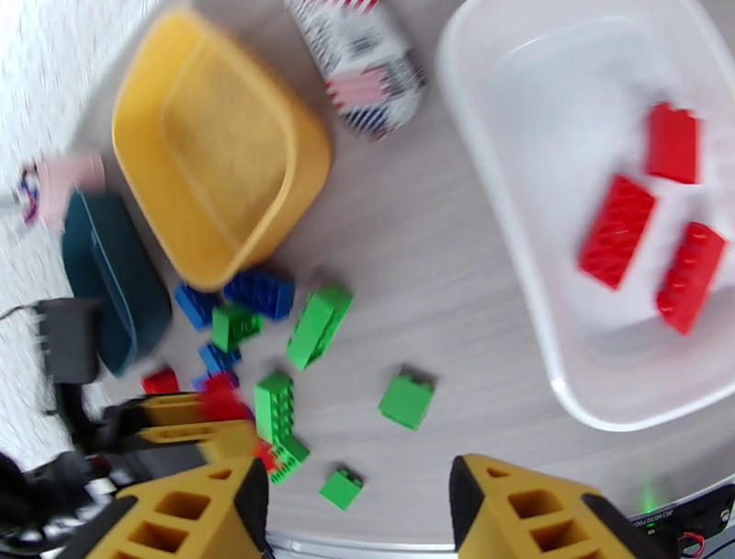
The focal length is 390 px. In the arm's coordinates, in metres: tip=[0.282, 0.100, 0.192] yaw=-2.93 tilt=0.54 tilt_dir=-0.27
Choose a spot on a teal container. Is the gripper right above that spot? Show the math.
Teal container: pixel (106, 223)
Going straight down, the gripper lands at: (498, 300)
Error right in the picture ≈ -0.414 m
Error up in the picture ≈ 0.052 m
Picture right, in the arm's axes = (cos(yaw), sin(yaw)) = (cos(-2.93), sin(-2.93)) = (-0.978, -0.210)
Picture up, in the arm's axes = (-sin(yaw), cos(yaw)) = (0.210, -0.978)
Move = error right · picture right + error up · picture up = -0.414 · (-0.978, -0.210) + 0.052 · (0.210, -0.978) = (0.416, 0.036) m
Goal = tip + move = (0.282, 0.100) + (0.416, 0.036) = (0.698, 0.136) m
Length of the move = √(0.416² + 0.036²) = 0.418 m
Lined up (within 0.02 m)? 0.418 ≥ 0.02, so no
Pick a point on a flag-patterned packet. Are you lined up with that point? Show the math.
Flag-patterned packet: pixel (361, 51)
Going straight down, the gripper lands at: (498, 300)
Error right in the picture ≈ -0.082 m
Error up in the picture ≈ 0.163 m
Picture right, in the arm's axes = (cos(yaw), sin(yaw)) = (cos(-2.93), sin(-2.93)) = (-0.978, -0.210)
Picture up, in the arm's axes = (-sin(yaw), cos(yaw)) = (0.210, -0.978)
Move = error right · picture right + error up · picture up = -0.082 · (-0.978, -0.210) + 0.163 · (0.210, -0.978) = (0.114, -0.142) m
Goal = tip + move = (0.282, 0.100) + (0.114, -0.142) = (0.396, -0.042) m
Length of the move = √(0.114² + (-0.142)²) = 0.182 m
Lined up (within 0.02 m)? 0.182 ≥ 0.02, so no
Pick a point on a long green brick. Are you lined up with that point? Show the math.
Long green brick: pixel (274, 391)
Going straight down, the gripper lands at: (498, 300)
Error right in the picture ≈ -0.174 m
Error up in the picture ≈ -0.097 m
Picture right, in the arm's axes = (cos(yaw), sin(yaw)) = (cos(-2.93), sin(-2.93)) = (-0.978, -0.210)
Picture up, in the arm's axes = (-sin(yaw), cos(yaw)) = (0.210, -0.978)
Move = error right · picture right + error up · picture up = -0.174 · (-0.978, -0.210) + (-0.097) · (0.210, -0.978) = (0.150, 0.131) m
Goal = tip + move = (0.282, 0.100) + (0.150, 0.131) = (0.432, 0.231) m
Length of the move = √(0.150² + 0.131²) = 0.199 m
Lined up (within 0.02 m)? 0.199 ≥ 0.02, so no
